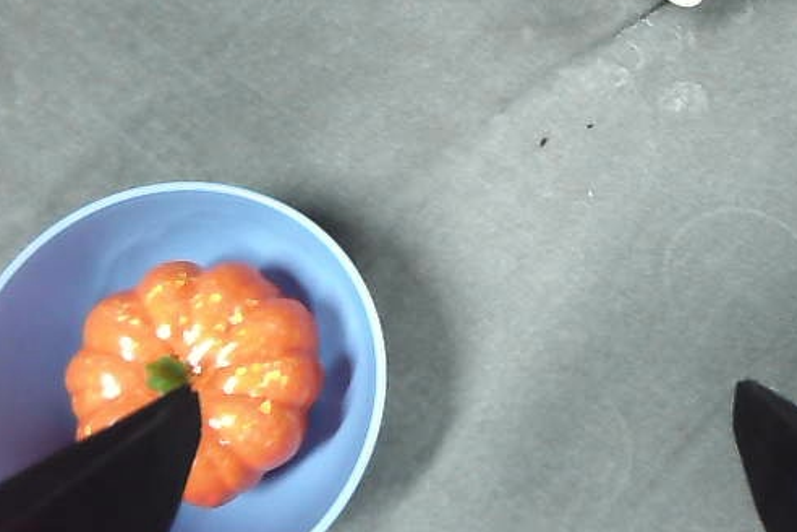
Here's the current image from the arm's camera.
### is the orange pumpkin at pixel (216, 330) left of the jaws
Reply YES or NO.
YES

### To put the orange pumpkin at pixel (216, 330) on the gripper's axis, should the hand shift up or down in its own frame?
In the tool frame, the vertical direction toward the orange pumpkin at pixel (216, 330) is down.

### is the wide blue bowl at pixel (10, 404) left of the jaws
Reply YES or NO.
YES

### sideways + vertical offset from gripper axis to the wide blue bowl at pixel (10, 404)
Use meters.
In the gripper frame, pointing the fingers straight at the wide blue bowl at pixel (10, 404) calls for a shift of 0.15 m to the left and 0.07 m down.

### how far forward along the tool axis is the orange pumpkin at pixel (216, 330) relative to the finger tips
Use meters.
The forward distance from the fingertips along the approach axis to the orange pumpkin at pixel (216, 330) is 0.11 m.

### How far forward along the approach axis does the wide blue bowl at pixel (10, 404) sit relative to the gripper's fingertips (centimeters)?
Projected onto the approach axis, the distance from the fingertips to the wide blue bowl at pixel (10, 404) comes to 10 cm.

